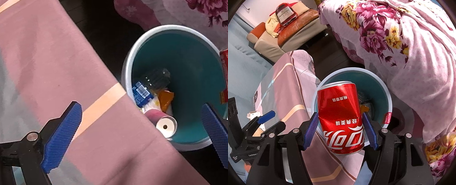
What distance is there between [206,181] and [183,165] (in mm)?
49

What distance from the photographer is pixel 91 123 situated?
17.1cm

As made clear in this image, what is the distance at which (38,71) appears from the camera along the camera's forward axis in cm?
17.4

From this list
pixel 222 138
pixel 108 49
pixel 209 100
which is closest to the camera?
pixel 222 138

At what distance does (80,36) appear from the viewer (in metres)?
0.195

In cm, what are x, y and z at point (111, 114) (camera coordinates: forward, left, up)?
(17.7, 0.3, -2.4)

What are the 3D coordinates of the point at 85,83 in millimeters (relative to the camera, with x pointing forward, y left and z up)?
(180, 32, 10)

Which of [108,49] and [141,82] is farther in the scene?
[108,49]

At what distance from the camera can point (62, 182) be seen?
15.1cm

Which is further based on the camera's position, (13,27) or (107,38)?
(107,38)

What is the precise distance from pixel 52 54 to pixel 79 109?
0.097m

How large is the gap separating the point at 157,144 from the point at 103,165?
0.064m

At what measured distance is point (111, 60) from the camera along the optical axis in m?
0.748

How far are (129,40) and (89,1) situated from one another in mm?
345

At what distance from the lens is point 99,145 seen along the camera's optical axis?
167 millimetres

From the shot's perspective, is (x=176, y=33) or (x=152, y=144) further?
(x=176, y=33)

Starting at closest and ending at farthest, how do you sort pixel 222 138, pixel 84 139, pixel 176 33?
pixel 222 138, pixel 84 139, pixel 176 33

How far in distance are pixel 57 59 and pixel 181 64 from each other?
0.301 meters

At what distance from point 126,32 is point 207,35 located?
0.516m

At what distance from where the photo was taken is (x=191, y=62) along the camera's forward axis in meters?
0.344

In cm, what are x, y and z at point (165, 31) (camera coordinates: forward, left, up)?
(27.6, -9.5, 11.3)

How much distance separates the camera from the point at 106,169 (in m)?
0.161

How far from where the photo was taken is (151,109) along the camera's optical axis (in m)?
0.391
